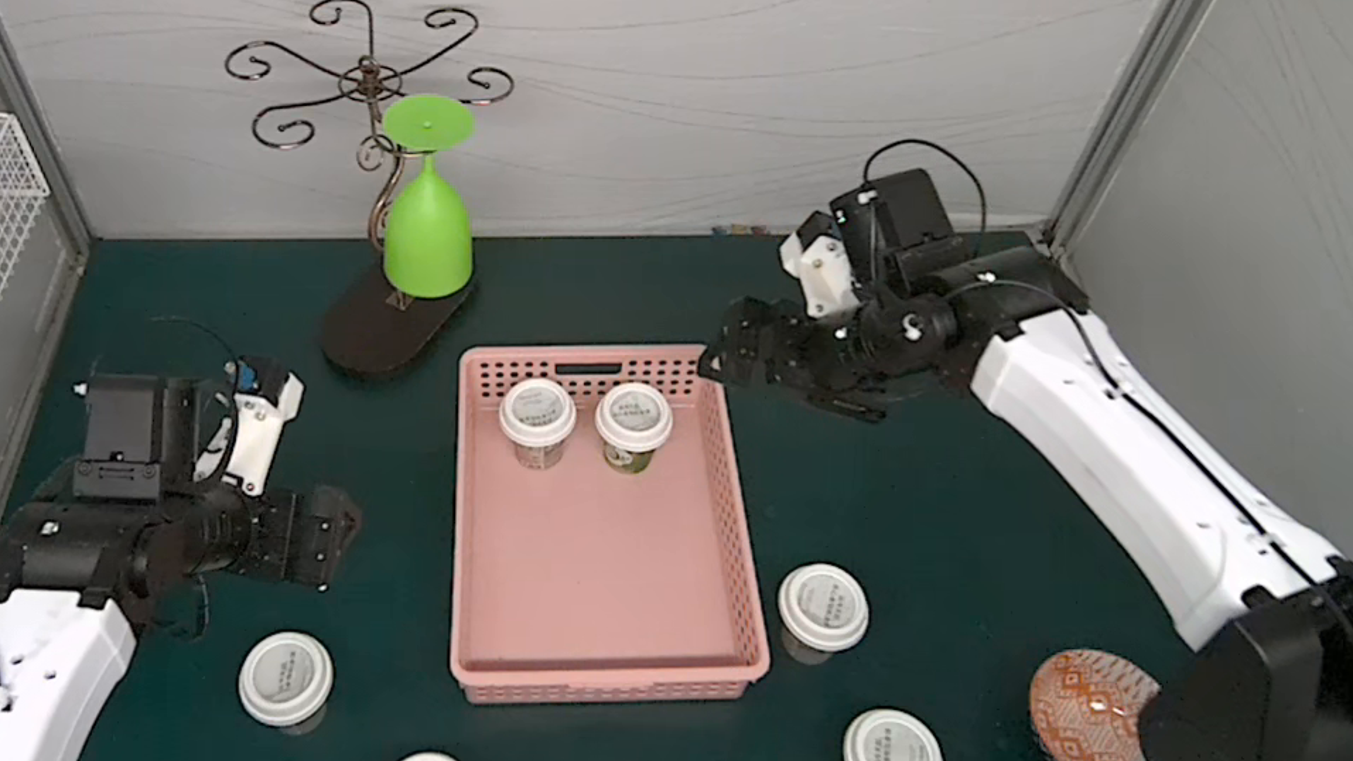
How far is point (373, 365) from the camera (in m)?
1.094
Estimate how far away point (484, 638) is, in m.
0.913
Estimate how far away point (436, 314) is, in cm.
114.6
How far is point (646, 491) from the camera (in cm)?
102.0
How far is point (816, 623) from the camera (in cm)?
85.2
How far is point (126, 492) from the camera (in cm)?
59.0
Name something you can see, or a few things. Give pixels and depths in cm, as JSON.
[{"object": "yogurt cup", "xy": [539, 413], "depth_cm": 99.2}, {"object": "yogurt cup", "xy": [634, 417], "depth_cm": 99.7}, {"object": "green upturned goblet", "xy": [423, 263], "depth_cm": 93.2}]
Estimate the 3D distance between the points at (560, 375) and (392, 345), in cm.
19.9
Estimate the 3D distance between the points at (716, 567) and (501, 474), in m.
0.226
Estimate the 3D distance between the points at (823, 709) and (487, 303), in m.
0.552
